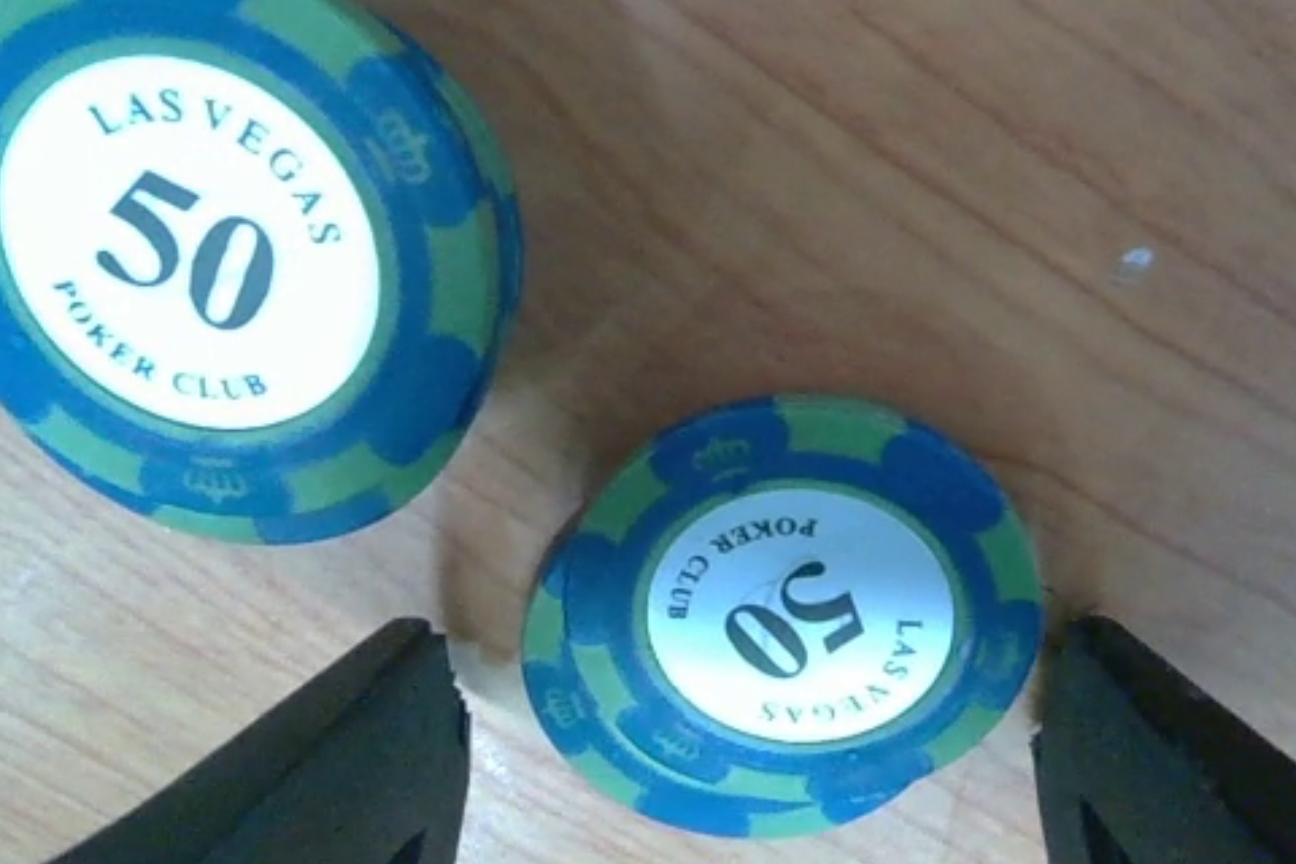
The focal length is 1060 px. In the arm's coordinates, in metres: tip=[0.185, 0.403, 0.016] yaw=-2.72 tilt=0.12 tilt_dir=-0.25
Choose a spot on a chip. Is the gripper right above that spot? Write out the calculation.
Chip: pixel (209, 214)
Where the gripper would land: (747, 670)
Error right in the image ≈ -0.033 m
Error up in the image ≈ 0.047 m
Image right, in the arm's axes = (cos(yaw), sin(yaw)) = (cos(-2.72), sin(-2.72)) = (-0.912, -0.409)
Image up, in the arm's axes = (-sin(yaw), cos(yaw)) = (0.409, -0.912)
Move = error right · image right + error up · image up = -0.033 · (-0.912, -0.409) + 0.047 · (0.409, -0.912) = (0.049, -0.029) m
New position = tip + move = (0.185, 0.403) + (0.049, -0.029) = (0.234, 0.374) m
Length of the move = √(0.049² + (-0.029)²) = 0.057 m
Lined up (within 0.02 m)? 0.057 ≥ 0.02, so no
